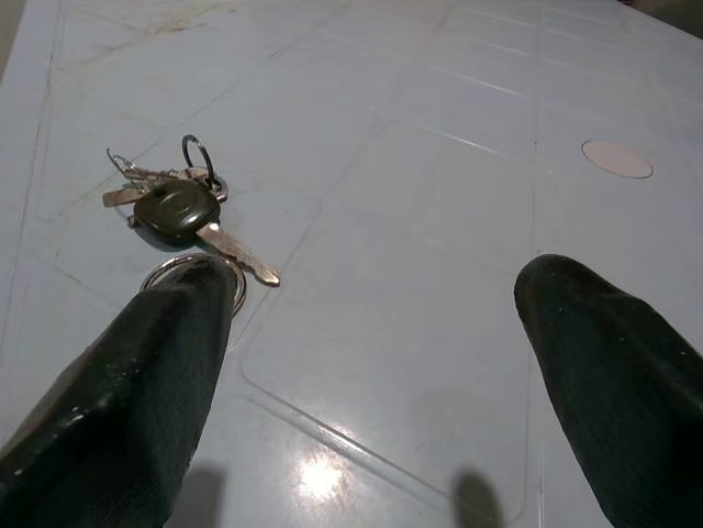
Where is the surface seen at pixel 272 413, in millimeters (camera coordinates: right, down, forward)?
(-26, 50, 144)

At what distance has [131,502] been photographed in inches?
2.38

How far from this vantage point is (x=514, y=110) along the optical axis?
0.331 metres

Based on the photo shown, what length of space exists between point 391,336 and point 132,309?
11.3 cm

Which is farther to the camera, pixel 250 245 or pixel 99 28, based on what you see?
pixel 99 28

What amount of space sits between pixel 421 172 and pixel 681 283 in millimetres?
141

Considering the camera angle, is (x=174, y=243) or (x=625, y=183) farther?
(x=625, y=183)

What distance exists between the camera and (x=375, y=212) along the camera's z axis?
224mm

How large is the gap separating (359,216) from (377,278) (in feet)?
0.136

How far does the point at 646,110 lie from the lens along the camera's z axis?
0.361m

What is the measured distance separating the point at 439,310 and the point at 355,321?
36mm

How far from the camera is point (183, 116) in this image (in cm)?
26.9

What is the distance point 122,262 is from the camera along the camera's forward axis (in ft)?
0.595

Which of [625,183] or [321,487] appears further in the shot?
[625,183]

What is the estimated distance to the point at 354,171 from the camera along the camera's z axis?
24.8 cm

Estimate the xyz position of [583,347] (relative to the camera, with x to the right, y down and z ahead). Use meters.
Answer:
(0.040, 0.016, 0.077)

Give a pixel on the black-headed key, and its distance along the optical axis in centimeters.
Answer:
(175, 209), 19.1 centimeters

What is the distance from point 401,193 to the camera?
238 mm
